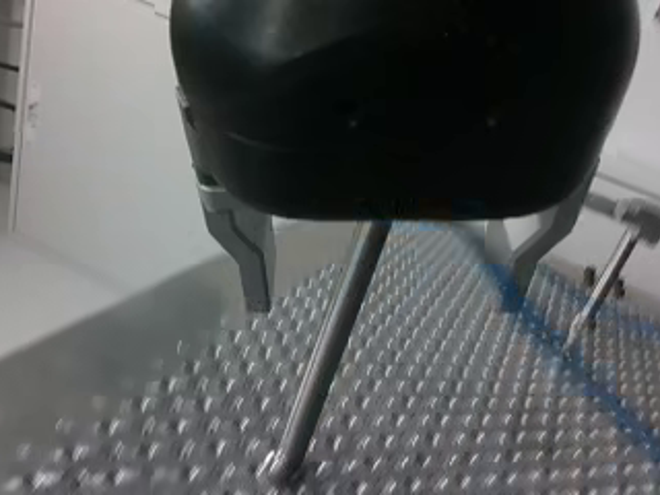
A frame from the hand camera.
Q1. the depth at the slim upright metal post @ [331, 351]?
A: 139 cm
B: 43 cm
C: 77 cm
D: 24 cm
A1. D

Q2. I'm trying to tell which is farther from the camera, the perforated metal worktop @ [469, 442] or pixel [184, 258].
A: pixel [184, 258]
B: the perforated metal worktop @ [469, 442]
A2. A

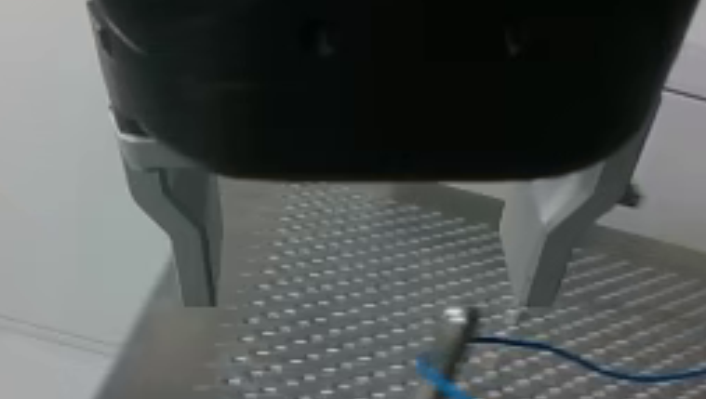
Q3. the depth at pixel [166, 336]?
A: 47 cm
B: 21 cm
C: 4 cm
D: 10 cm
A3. A

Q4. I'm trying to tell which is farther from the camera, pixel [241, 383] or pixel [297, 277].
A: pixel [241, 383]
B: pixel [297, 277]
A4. B

